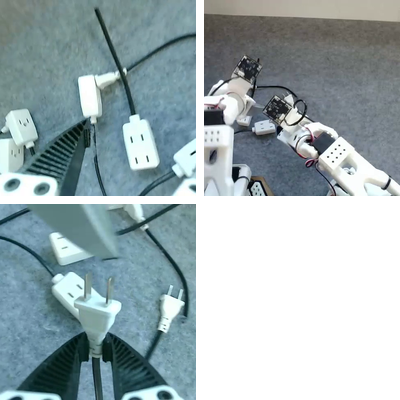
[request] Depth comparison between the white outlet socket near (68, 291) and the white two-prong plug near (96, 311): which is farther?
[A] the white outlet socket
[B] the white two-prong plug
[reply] A
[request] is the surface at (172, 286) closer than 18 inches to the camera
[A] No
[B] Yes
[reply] B
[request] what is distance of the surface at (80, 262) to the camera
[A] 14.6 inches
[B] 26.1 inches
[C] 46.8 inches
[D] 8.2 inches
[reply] D
